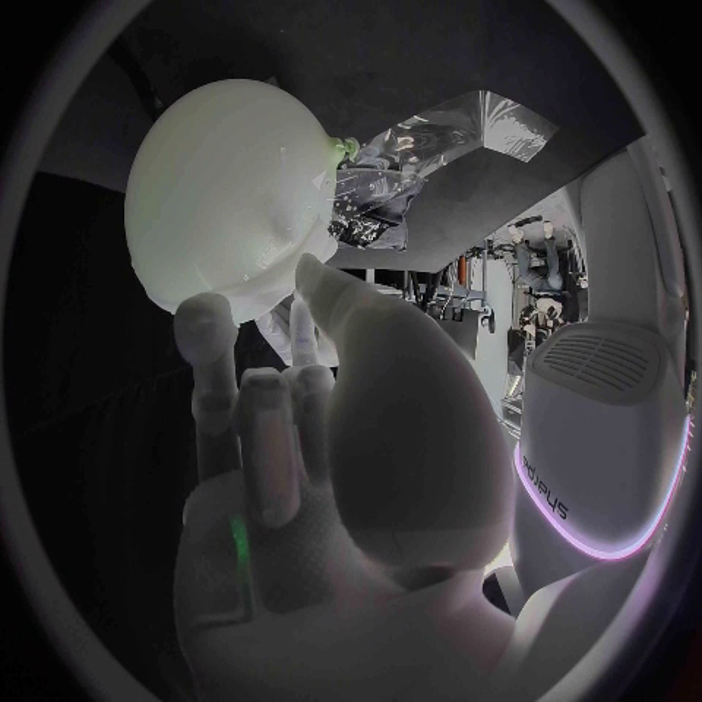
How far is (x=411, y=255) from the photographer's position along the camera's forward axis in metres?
0.518

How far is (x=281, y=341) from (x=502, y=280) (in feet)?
10.538

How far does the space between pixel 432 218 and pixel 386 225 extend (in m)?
0.091

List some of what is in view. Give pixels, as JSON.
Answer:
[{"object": "balloon", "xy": [233, 177]}]

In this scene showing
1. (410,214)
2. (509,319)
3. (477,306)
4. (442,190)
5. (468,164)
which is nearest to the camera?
(468,164)

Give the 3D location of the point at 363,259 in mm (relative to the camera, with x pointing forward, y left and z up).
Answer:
(593, -57, 228)

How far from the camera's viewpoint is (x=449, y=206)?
26.3cm

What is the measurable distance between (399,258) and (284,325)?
1.375 ft

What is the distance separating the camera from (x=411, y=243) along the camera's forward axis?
1.446ft

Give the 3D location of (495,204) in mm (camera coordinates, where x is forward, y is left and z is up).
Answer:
(220, -231, 181)

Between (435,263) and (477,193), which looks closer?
(477,193)

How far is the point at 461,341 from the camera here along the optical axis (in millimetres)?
1389

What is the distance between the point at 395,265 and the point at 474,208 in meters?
0.387

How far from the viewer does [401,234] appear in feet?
1.280

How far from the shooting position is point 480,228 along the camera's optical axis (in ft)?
0.995

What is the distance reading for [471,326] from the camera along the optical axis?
136.1 cm

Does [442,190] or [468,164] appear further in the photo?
[442,190]

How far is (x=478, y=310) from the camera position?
4.405 ft
